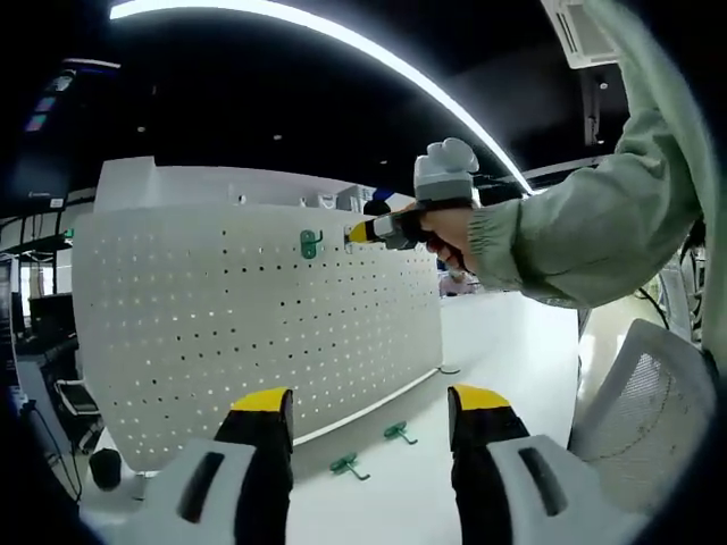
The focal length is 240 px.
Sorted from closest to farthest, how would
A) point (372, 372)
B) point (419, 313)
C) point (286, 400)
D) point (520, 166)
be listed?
point (286, 400) < point (372, 372) < point (419, 313) < point (520, 166)

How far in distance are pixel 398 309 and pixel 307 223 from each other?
9.73 inches

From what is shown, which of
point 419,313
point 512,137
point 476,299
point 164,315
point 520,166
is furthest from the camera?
point 520,166

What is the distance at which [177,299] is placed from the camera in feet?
0.740

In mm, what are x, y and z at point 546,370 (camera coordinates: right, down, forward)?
(408, 212, 407)

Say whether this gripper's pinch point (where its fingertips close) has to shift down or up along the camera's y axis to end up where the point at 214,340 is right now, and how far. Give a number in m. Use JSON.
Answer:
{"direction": "down", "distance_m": 0.029}

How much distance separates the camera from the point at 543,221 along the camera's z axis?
154 millimetres

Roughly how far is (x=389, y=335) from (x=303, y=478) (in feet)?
1.000

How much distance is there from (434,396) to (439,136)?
3.332 metres

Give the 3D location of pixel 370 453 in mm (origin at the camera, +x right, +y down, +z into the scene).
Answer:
(4, 255, 282)

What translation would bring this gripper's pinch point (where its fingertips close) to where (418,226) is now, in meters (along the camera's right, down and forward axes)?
(0.059, -0.108, 0.136)

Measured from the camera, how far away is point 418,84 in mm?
1518

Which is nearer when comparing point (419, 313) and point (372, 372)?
point (372, 372)

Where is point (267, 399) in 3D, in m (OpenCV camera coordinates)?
(-0.045, 0.054, 0.091)

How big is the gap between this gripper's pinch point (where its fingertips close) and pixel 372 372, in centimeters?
32.5

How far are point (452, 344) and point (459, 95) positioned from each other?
2.718 m

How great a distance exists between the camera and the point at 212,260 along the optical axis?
0.260m

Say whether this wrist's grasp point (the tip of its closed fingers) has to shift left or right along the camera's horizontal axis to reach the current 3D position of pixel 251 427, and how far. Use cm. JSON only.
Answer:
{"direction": "left", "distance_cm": 4.0}

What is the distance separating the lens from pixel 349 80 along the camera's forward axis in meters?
1.706

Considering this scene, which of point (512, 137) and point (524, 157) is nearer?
point (512, 137)

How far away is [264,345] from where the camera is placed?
299 millimetres

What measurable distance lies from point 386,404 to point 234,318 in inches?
12.91

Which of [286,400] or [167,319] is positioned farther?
[167,319]

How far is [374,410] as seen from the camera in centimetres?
41.3

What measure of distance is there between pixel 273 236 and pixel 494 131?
3.653m

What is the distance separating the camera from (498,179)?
424.9cm

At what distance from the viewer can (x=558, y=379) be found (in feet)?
1.153
